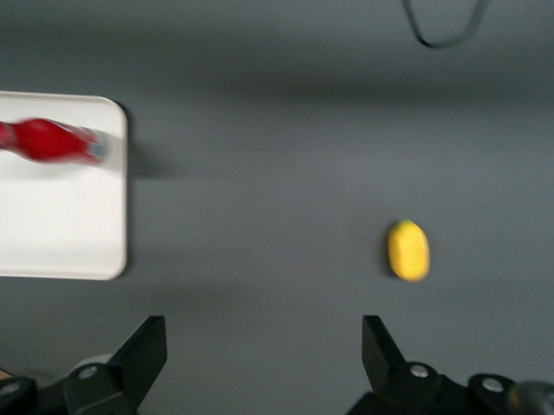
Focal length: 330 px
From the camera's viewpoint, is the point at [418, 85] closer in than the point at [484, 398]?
No
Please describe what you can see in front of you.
A plain grey surface has a white tray at the left with a red, bottle-shaped object on it. A small yellow oval object sits by itself on the right. Black gripper parts show along the bottom edge, and a dark loop hangs into view at the top.
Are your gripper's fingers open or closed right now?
Open
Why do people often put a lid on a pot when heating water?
A lid traps heat and steam, so the water boils sooner.
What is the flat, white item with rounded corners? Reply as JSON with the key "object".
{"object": "tray"}
